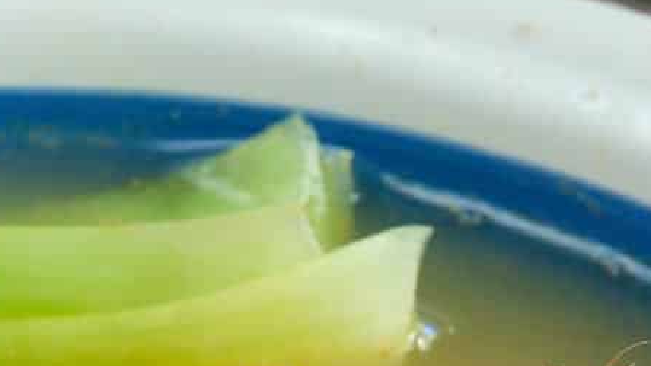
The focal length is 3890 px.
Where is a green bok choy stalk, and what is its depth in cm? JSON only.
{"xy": [238, 184], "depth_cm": 45.5}
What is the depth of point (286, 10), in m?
0.461
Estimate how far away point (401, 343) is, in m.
0.437
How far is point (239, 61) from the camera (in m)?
0.462
